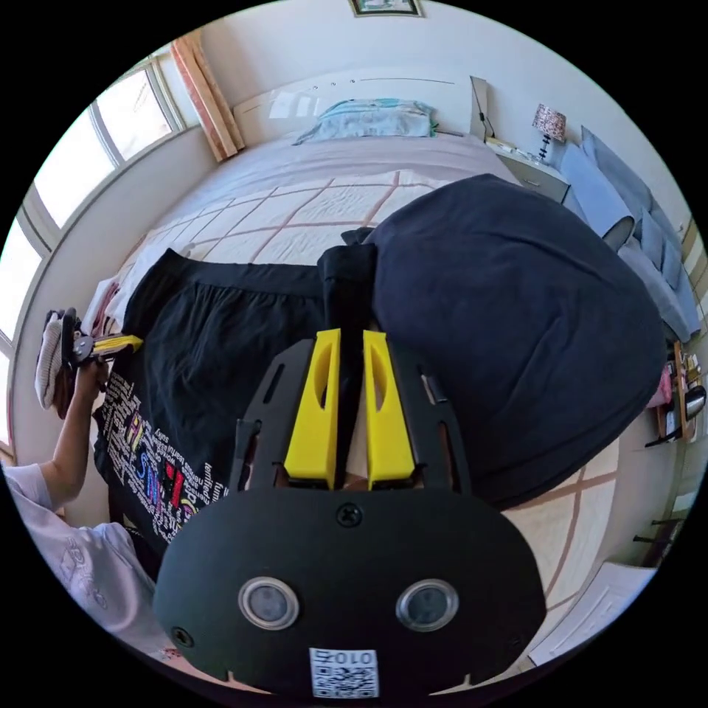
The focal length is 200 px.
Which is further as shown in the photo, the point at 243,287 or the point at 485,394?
the point at 243,287

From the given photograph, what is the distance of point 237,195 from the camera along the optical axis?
560mm

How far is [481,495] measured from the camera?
10.6 centimetres

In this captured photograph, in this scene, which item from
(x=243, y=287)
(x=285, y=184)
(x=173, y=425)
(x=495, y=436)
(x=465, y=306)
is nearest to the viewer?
(x=495, y=436)

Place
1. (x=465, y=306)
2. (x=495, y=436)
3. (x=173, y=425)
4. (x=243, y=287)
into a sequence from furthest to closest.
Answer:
(x=243, y=287), (x=173, y=425), (x=465, y=306), (x=495, y=436)

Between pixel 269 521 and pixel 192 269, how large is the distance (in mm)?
536

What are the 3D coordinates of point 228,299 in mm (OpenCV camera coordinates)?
(-200, -98, 285)

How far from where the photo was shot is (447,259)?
17.8cm

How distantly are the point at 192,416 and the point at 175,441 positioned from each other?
0.052 m

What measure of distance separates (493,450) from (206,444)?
11.98 inches

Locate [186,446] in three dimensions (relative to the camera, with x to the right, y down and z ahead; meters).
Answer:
(-0.230, 0.118, 0.213)

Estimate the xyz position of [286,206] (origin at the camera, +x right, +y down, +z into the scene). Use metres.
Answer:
(-0.173, -0.390, 0.423)

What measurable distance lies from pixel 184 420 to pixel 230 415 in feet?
0.293

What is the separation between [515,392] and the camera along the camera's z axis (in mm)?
120

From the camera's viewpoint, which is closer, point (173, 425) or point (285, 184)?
point (173, 425)

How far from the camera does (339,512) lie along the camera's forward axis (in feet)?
0.150

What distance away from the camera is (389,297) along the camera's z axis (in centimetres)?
21.0

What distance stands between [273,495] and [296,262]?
350 mm

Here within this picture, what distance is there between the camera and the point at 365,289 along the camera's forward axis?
220 mm

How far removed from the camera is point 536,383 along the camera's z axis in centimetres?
11.5

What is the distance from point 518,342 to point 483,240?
0.113 meters

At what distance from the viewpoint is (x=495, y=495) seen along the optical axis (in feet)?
0.337

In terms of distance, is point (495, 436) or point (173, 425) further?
point (173, 425)
